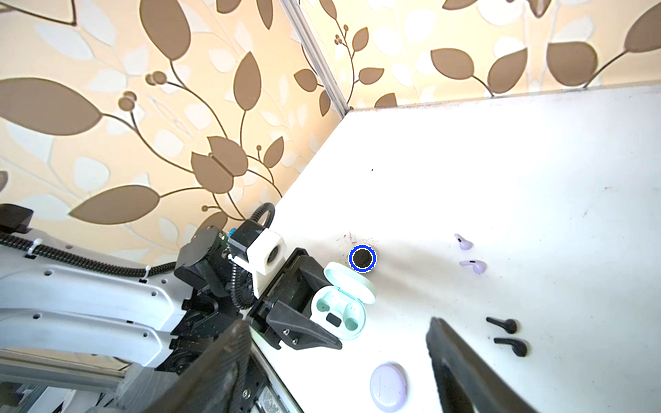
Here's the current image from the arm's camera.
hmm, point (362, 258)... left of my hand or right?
right
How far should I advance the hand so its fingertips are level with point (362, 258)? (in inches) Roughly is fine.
11 inches
